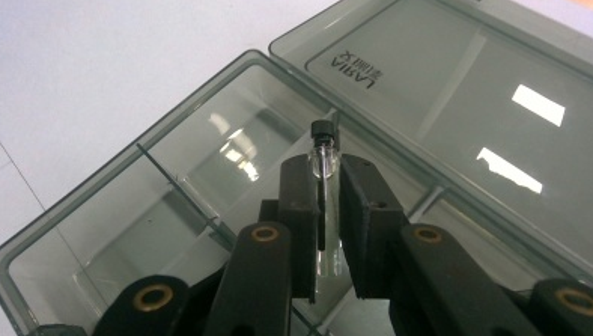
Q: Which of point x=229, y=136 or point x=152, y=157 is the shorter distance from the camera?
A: point x=152, y=157
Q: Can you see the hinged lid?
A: Yes
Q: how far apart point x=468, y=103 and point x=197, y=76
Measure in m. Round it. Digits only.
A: 0.15
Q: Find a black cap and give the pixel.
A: x=322, y=130
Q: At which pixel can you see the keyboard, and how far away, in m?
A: Not in view
